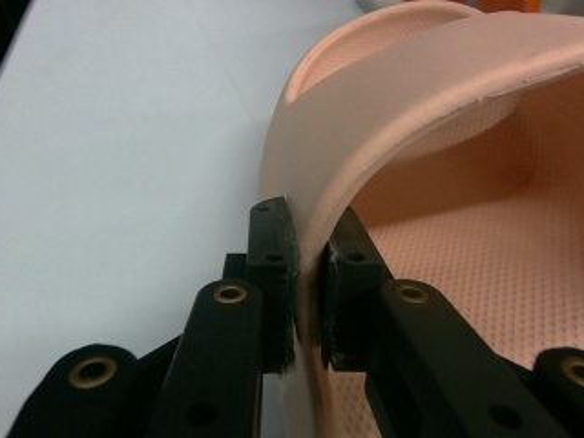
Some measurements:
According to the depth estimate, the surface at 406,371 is 2.5 inches from the camera.
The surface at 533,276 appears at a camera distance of 6.2 inches.
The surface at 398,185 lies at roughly 7.4 inches from the camera.
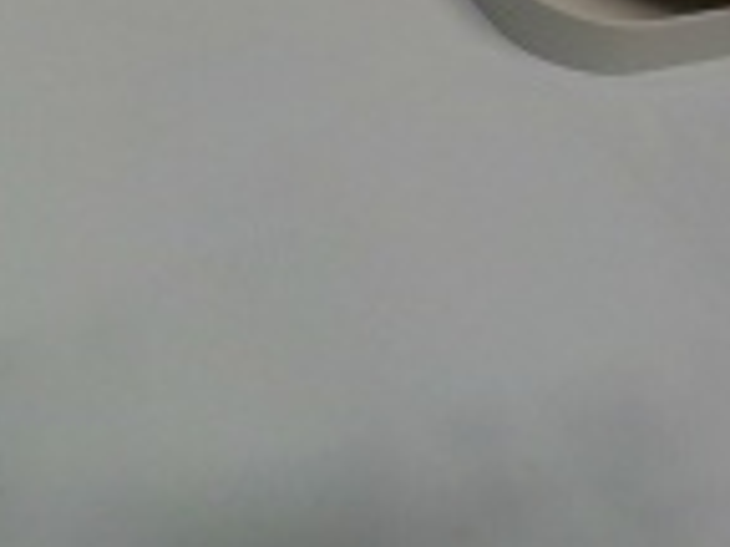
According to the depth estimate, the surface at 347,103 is 8.0 inches from the camera.
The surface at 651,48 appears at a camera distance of 8.7 inches.
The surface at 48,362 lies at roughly 6.1 inches from the camera.
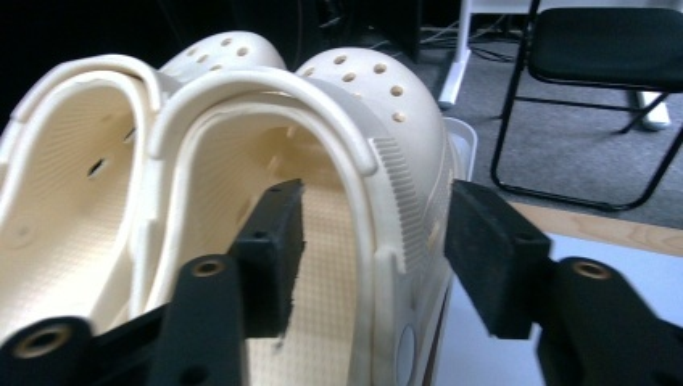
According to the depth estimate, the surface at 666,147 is 47.4 inches from the camera.
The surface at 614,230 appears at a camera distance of 14.5 inches.
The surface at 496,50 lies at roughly 68.8 inches from the camera.
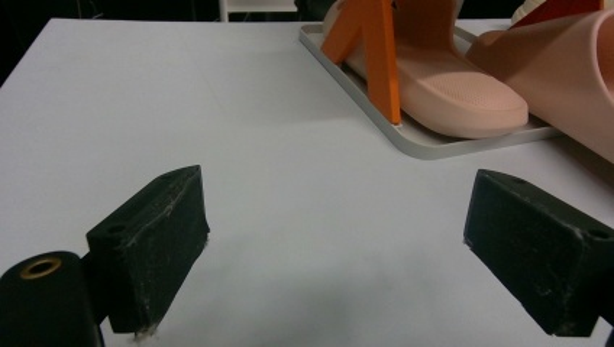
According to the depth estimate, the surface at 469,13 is 54.6 inches from the camera.
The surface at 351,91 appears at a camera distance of 11.0 inches.
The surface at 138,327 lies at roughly 2.6 inches from the camera.
